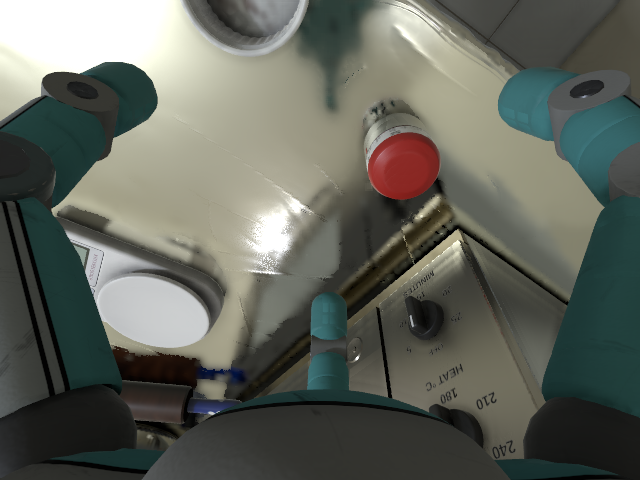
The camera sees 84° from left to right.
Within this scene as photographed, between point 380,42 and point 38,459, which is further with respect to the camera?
point 380,42

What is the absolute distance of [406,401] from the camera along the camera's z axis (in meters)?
0.324

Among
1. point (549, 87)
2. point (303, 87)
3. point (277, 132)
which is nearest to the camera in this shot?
point (549, 87)

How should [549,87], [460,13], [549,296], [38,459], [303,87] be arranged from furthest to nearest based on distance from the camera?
[460,13]
[549,296]
[303,87]
[549,87]
[38,459]

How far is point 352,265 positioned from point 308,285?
6.7 centimetres

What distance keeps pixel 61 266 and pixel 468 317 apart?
30.8cm

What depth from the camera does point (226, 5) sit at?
10.81 inches

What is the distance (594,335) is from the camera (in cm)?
6.1

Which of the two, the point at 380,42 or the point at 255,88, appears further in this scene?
the point at 255,88

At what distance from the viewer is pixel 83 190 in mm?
389

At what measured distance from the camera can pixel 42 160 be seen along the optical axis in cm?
8.3

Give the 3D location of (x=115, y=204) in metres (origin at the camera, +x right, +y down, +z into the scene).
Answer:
(-0.228, -0.040, 0.399)

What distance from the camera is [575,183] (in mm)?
371

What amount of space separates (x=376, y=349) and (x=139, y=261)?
29.2cm

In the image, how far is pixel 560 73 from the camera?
0.116 metres

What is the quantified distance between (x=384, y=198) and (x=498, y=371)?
198mm

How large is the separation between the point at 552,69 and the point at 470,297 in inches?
9.24

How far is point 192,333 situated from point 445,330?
32.4 centimetres

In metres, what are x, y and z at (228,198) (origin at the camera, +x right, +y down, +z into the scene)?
(-0.100, -0.045, 0.391)

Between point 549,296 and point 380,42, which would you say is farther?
point 549,296

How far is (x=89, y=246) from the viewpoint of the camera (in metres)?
0.406

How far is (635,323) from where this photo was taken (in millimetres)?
58

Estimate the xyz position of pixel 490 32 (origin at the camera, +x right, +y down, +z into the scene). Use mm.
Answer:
(452, -550, 947)
